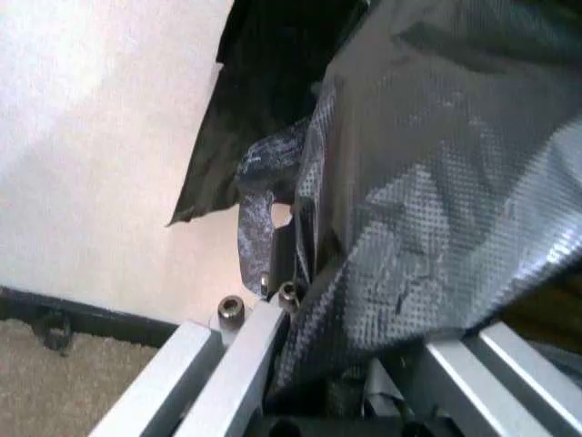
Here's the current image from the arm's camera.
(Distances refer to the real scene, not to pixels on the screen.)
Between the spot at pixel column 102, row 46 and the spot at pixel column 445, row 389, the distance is 32.2 centimeters.
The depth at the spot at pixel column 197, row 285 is 45.3 centimeters.
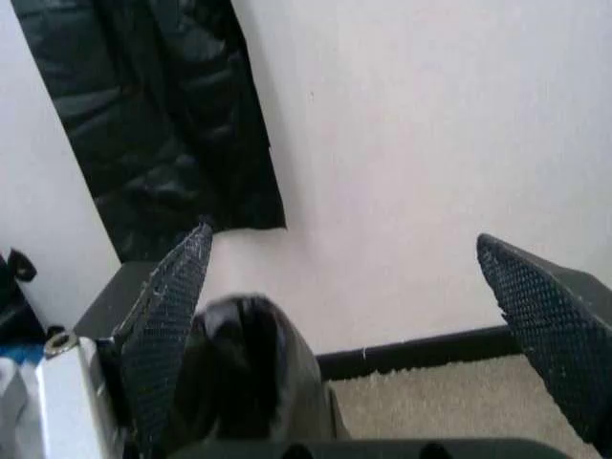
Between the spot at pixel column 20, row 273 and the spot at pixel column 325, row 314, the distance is 71.8 centimeters.
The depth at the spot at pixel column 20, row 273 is 72.3 centimeters.
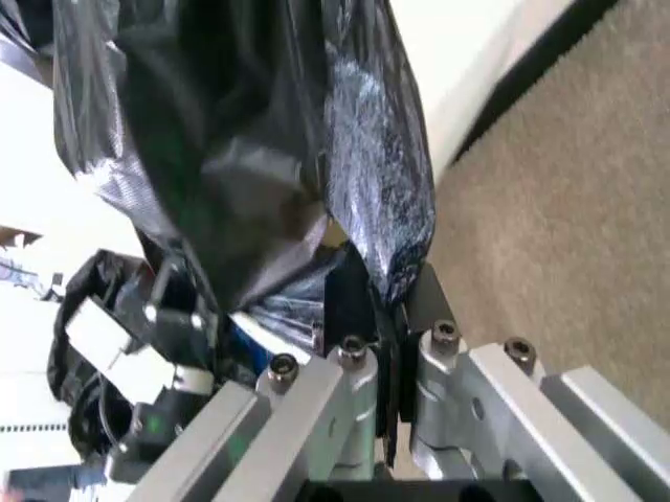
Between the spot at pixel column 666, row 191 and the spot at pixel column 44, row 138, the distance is 82.8 centimeters.
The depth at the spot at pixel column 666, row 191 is 40.2 centimeters.
